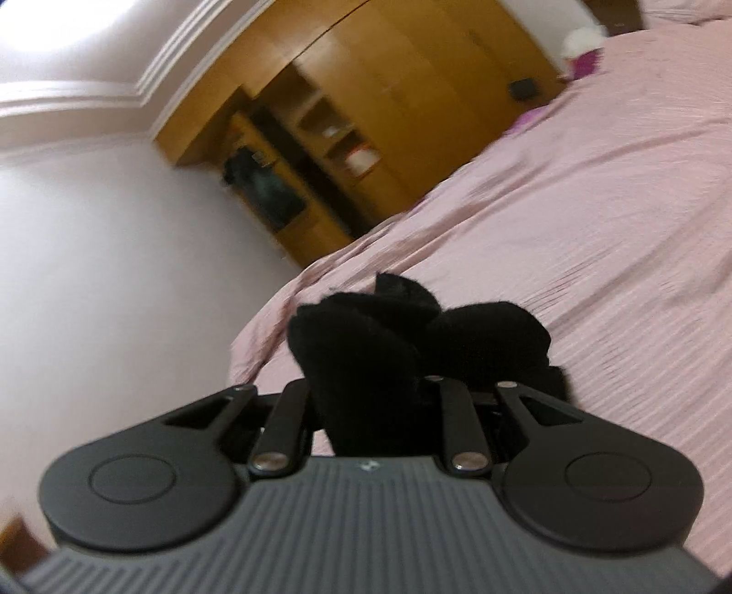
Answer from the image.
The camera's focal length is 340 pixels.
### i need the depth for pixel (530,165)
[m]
0.71 meters

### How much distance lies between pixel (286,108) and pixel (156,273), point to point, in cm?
192 centimeters

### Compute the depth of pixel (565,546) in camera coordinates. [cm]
3 centimeters

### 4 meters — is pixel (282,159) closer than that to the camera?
yes

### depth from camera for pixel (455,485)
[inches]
2 inches

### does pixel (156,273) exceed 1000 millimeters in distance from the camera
yes

